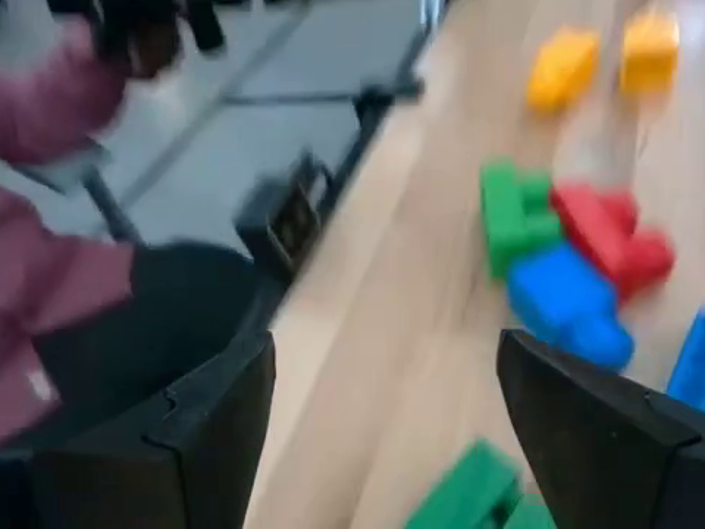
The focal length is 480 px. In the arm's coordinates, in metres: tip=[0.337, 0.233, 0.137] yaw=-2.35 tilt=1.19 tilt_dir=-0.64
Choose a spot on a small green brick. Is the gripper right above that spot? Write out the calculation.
Small green brick: at (475, 492)
Where the gripper would land: (452, 497)
Gap right in the picture: about 0.008 m
Gap up in the picture: about 0.001 m
Picture right, in the arm's axes = (cos(yaw), sin(yaw)) = (cos(-2.35), sin(-2.35)) = (-0.703, -0.711)
Picture up, in the arm's axes = (-sin(yaw), cos(yaw)) = (0.711, -0.703)
Move = gap right * picture right + gap up * picture up = 0.008 * (-0.703, -0.711) + 0.001 * (0.711, -0.703) = (-0.005, -0.006) m
New position = tip + move = (0.337, 0.233) + (-0.005, -0.006) = (0.332, 0.227) m
Length of the move = sqrt((-0.005)^2 + (-0.006)^2) = 0.008 m
Lined up (within 0.02 m)? 0.008 < 0.02, so yes
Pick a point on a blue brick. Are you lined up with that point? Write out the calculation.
Blue brick: at (563, 299)
Where the gripper would land: (452, 497)
Gap right in the picture: about 0.063 m
Gap up in the picture: about 0.077 m
Picture right, in the arm's axes = (cos(yaw), sin(yaw)) = (cos(-2.35), sin(-2.35)) = (-0.703, -0.711)
Picture up, in the arm's axes = (-sin(yaw), cos(yaw)) = (0.711, -0.703)
Move = gap right * picture right + gap up * picture up = 0.063 * (-0.703, -0.711) + 0.077 * (0.711, -0.703) = (0.010, -0.099) m
New position = tip + move = (0.337, 0.233) + (0.010, -0.099) = (0.347, 0.134) m
Length of the move = sqrt(0.010^2 + (-0.099)^2) = 0.100 m
Lined up (within 0.02 m)? 0.100 >= 0.02, so no
